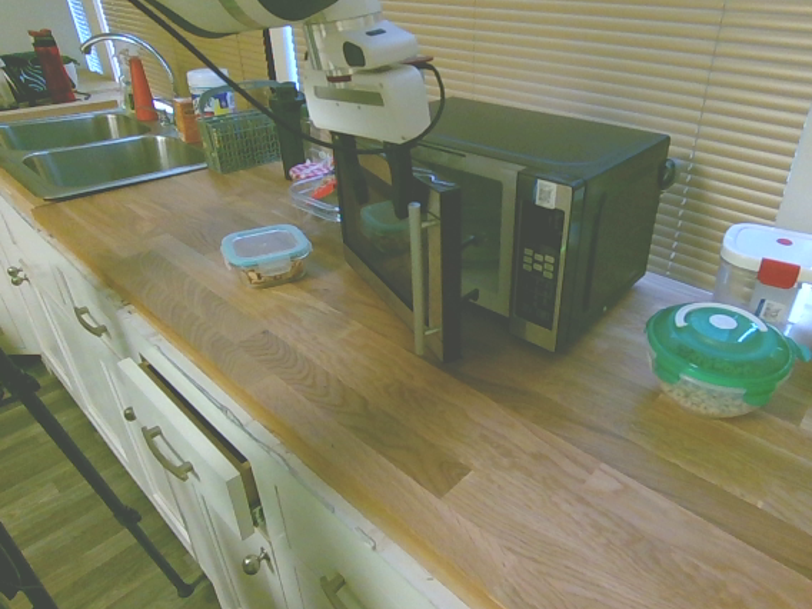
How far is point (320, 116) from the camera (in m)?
0.69
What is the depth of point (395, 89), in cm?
55.8
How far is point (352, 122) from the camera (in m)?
0.65
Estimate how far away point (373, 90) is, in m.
0.59
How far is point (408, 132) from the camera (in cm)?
58.0
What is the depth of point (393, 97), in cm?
56.2
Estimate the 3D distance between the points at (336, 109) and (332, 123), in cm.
2.5
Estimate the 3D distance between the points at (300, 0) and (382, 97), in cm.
12.4
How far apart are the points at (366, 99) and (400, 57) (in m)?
0.07
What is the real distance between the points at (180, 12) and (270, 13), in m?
0.11
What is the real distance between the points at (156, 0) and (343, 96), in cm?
19.7
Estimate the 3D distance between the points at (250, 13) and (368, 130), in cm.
16.8
